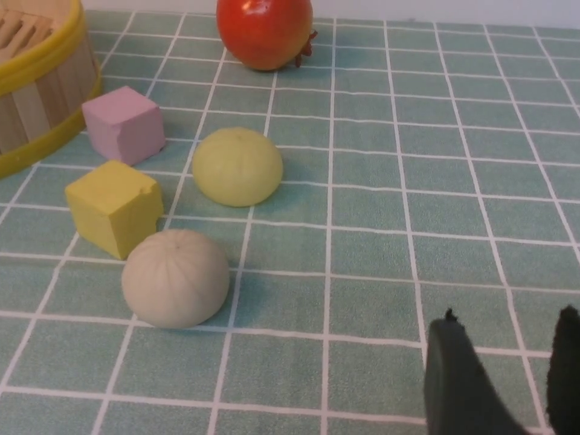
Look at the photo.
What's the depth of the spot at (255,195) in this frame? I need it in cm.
33.4 cm.
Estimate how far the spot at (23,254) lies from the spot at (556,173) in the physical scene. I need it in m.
0.341 m.
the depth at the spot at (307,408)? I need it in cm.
24.6 cm.
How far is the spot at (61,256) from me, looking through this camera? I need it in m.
0.315 m.
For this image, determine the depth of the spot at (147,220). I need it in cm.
31.4 cm.
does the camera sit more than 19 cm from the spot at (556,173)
Yes.
